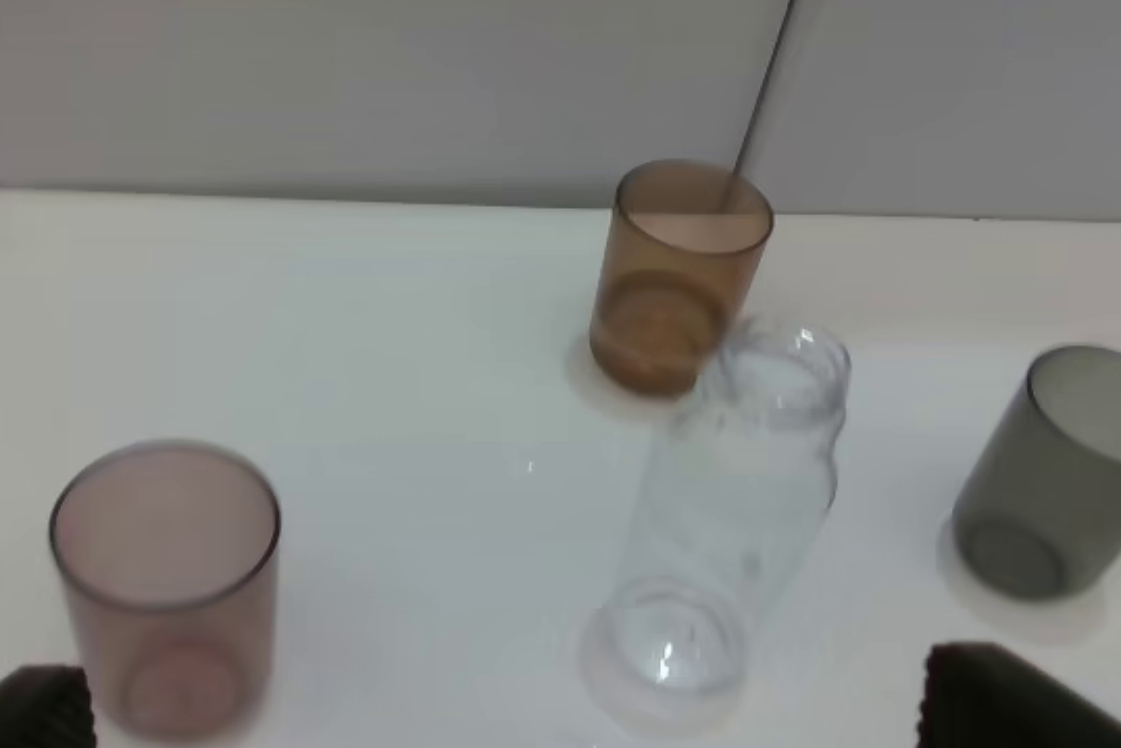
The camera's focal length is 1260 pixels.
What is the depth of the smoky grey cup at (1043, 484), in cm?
50.3
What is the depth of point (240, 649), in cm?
40.7
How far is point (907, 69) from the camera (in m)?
0.658
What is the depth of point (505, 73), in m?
0.649
